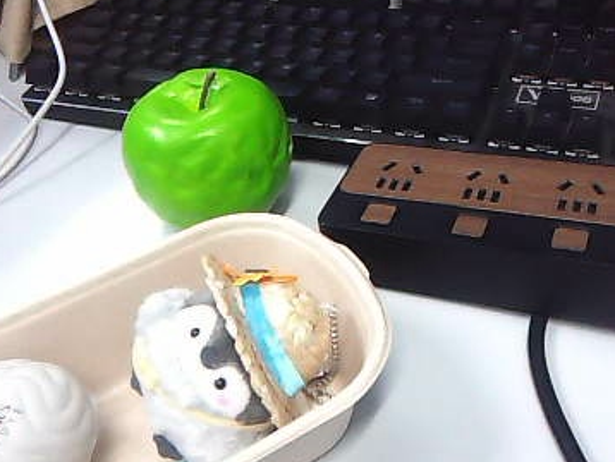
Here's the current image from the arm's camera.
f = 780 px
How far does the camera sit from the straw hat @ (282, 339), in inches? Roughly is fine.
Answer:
11 inches.
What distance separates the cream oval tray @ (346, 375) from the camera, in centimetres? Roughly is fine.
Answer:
28 centimetres.
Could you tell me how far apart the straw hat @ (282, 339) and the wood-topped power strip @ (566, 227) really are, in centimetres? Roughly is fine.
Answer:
13 centimetres.
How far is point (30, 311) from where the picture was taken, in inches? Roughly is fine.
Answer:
12 inches.
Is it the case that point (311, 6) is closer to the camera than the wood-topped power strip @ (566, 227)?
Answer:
No.
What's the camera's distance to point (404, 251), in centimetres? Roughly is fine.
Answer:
34 centimetres.
